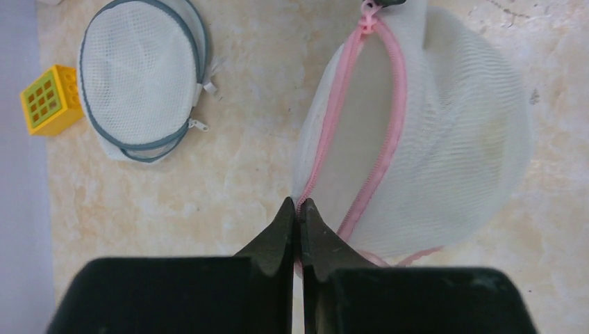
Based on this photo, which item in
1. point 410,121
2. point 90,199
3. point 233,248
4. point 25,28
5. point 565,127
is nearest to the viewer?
point 410,121

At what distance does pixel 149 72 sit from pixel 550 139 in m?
0.380

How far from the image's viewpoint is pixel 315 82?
0.284m

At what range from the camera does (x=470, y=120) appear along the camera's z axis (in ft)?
0.557

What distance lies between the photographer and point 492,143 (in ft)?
0.609

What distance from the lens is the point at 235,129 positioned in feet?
1.063

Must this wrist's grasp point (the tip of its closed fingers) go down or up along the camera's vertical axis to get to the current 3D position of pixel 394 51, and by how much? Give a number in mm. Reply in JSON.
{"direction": "up", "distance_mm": 71}

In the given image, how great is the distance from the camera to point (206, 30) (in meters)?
0.331

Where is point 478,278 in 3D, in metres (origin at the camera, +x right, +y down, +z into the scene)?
(0.019, 0.012, 0.032)

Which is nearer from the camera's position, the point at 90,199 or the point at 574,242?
the point at 574,242

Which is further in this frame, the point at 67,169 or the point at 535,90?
the point at 67,169

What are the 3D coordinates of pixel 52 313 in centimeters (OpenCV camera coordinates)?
(-41.0, 24.2, 49.3)

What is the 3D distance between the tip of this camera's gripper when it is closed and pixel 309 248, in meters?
0.064

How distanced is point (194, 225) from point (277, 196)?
4.66 inches

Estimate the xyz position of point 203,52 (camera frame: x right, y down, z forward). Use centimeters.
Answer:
(-9.9, -11.9, 31.1)

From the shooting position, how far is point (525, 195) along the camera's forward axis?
224mm

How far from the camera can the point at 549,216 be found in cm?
21.9

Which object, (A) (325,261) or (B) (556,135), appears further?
(B) (556,135)

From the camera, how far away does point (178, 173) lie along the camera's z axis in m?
0.360

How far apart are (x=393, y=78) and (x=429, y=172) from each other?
0.190 ft

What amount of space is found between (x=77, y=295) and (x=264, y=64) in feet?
0.980

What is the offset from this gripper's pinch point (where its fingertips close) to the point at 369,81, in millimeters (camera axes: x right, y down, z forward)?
(33, -59, -8)

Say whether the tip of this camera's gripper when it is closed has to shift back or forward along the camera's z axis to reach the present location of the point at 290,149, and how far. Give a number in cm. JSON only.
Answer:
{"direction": "forward", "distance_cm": 15.0}

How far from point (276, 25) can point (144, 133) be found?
18.3 centimetres

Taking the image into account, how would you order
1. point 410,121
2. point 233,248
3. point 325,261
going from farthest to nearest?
point 233,248 → point 410,121 → point 325,261

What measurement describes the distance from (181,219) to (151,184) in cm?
6.3

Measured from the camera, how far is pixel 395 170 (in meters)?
0.146
